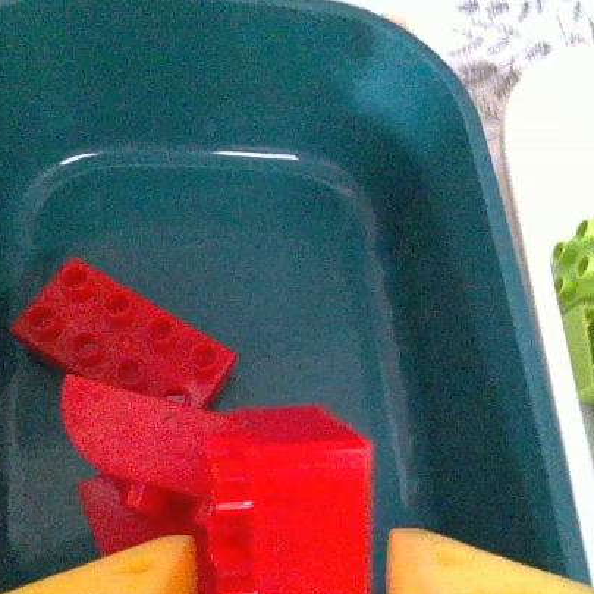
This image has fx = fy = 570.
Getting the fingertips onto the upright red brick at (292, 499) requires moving 0.000 m to the left, 0.014 m up and 0.001 m back.
